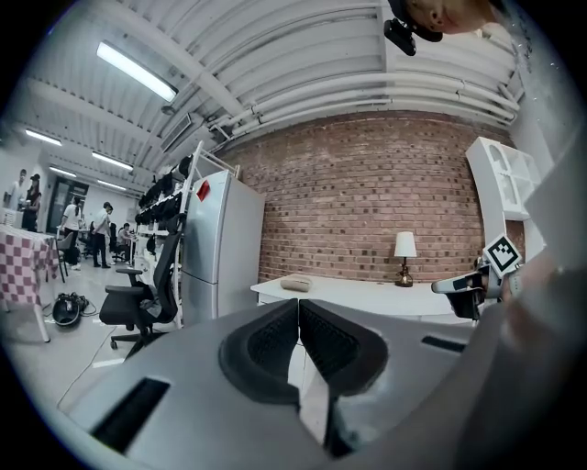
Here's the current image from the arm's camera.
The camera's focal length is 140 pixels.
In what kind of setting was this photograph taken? It was taken indoors, in a workshop-like or office-like room with exposed ceiling pipes.
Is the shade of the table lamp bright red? No, the lamp's shade is white or cream.
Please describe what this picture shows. A wide-angle view past a dark gripper shows a large indoor workspace with a brick wall, a refrigerator, a lamp on a white surface, a black office chair and several people in the background.
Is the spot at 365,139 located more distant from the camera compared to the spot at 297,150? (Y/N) N
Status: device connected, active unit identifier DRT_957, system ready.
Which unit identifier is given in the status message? The unit identifier given is DRT_957.
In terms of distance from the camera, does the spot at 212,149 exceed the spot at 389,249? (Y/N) Y
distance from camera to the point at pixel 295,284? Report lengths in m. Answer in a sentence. The point at pixel 295,284 is at a depth of 0.70 metres.
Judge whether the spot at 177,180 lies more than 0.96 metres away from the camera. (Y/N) Y
